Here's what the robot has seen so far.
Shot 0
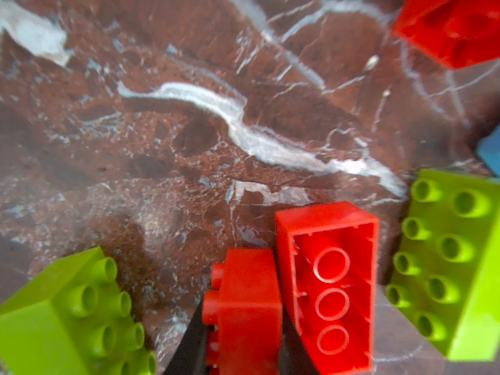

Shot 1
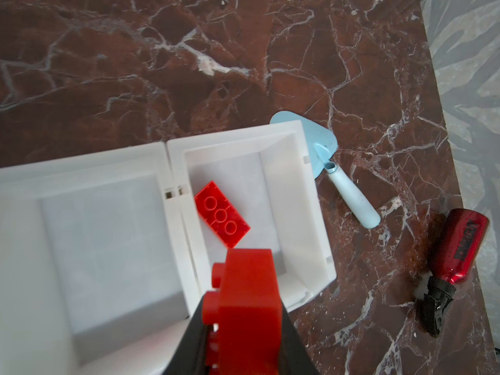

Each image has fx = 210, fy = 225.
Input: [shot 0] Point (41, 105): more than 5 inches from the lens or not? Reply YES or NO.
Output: NO.
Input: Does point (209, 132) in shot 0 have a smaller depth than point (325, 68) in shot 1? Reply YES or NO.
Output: YES.
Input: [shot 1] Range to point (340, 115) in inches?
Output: 12.4
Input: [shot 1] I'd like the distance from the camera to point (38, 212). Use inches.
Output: 6.8
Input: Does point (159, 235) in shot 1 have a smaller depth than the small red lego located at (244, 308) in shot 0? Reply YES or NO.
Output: NO.
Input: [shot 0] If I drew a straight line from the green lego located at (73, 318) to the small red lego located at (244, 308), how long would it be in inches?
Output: 2.2
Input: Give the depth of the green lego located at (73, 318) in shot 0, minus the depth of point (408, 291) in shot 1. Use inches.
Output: -11.1
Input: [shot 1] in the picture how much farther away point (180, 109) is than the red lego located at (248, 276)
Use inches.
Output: 6.2
